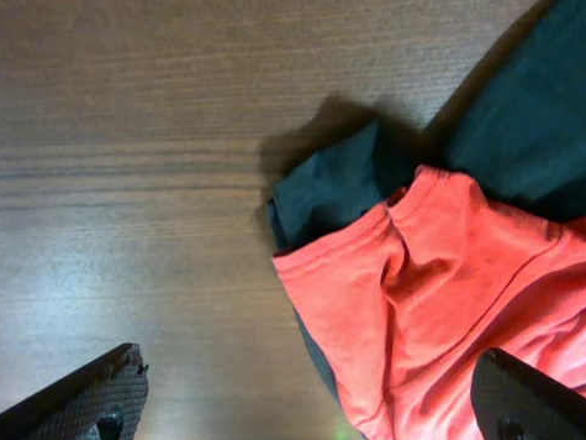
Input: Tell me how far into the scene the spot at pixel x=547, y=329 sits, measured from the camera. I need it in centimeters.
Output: 22.7 cm.
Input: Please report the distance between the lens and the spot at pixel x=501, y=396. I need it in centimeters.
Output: 8.1 cm.
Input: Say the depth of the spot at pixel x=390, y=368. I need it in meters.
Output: 0.264 m.
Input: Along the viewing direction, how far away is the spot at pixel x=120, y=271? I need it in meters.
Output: 0.255 m.
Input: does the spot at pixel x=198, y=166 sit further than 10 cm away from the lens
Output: Yes.
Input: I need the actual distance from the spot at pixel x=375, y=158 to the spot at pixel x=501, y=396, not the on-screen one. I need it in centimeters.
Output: 12.6 cm.
